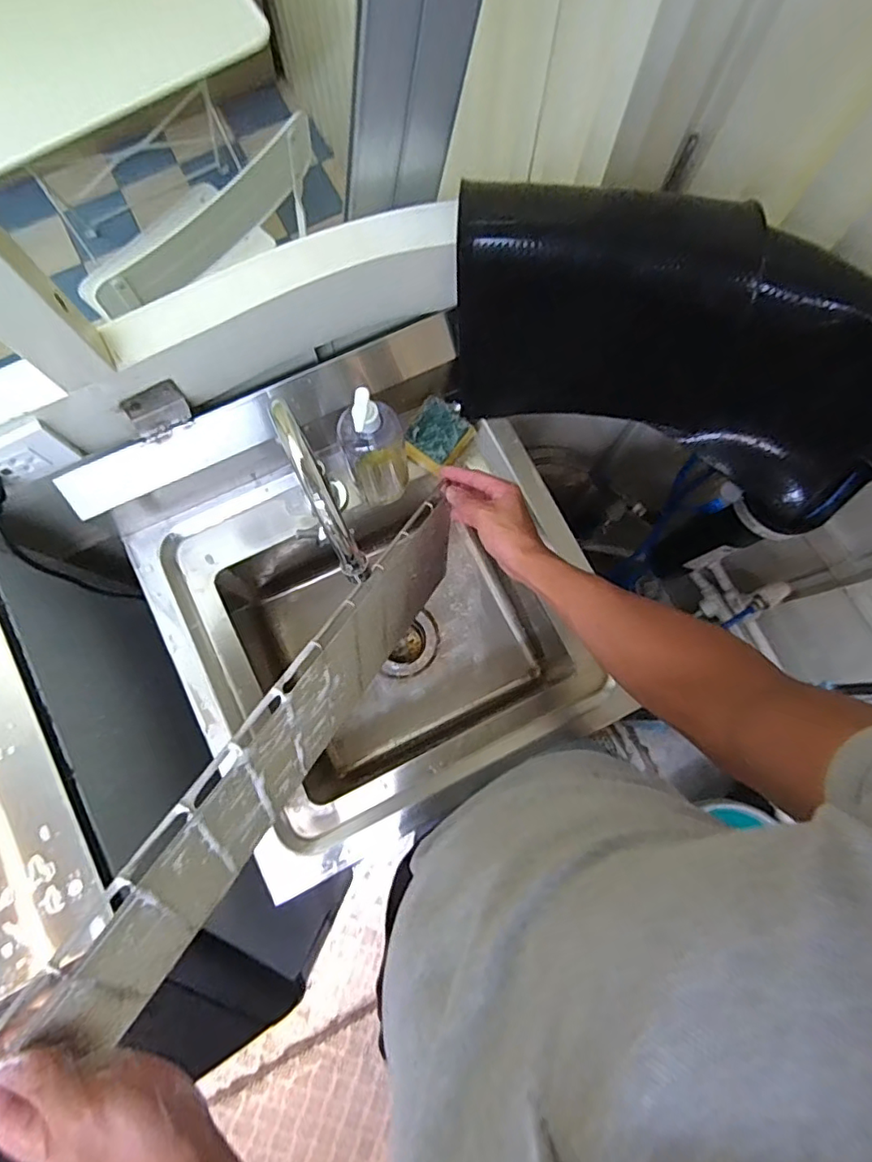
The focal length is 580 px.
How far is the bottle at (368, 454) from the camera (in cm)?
64.6
